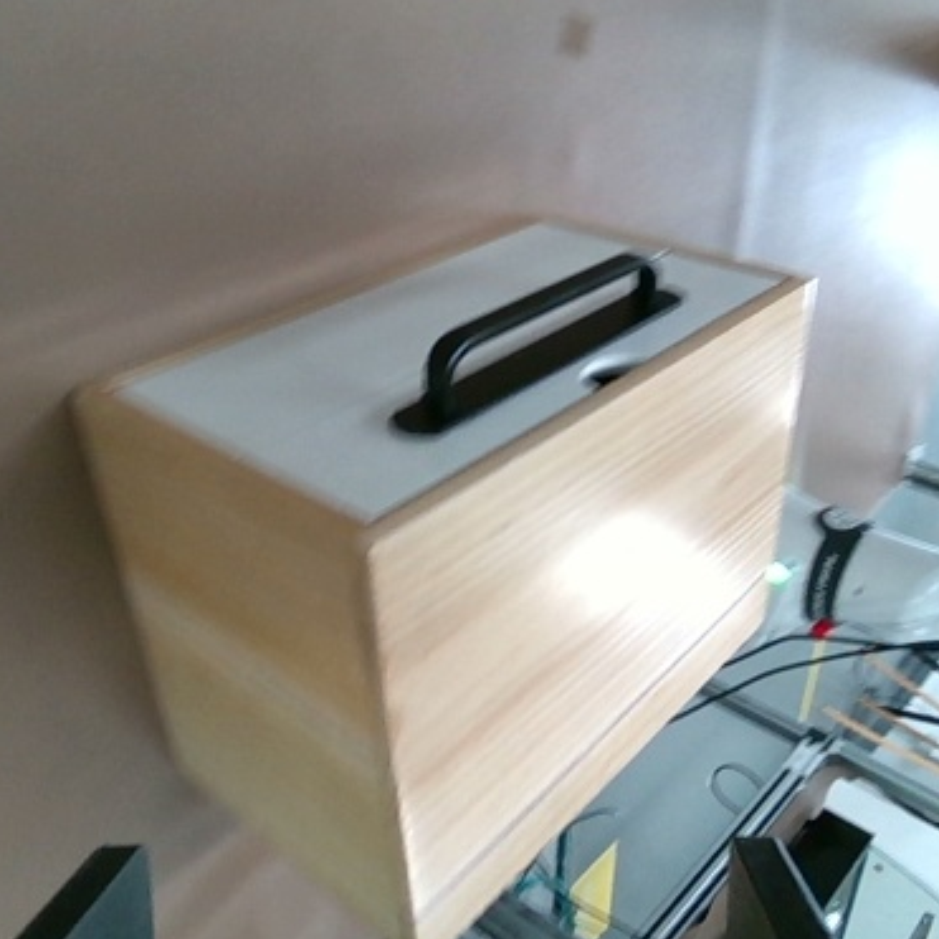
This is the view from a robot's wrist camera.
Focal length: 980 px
Input: Determine whether the drawer @ (416, 636) is positioned to the right of the gripper in the frame.
a: Yes
b: No
Output: b
Input: How much approach distance remains between the fingertips and the drawer @ (416, 636)?
a: 0.04 m
b: 0.22 m
c: 0.02 m
d: 0.10 m
Output: b
Input: How far is the handle @ (590, 332) beyond where the jaws currently end, along the gripper axis?
a: 0.34 m
b: 0.18 m
Output: a
Input: Estimate the left/right move needed to align the gripper with the handle @ (590, 332).
a: 0.05 m left
b: 0.05 m right
Output: b
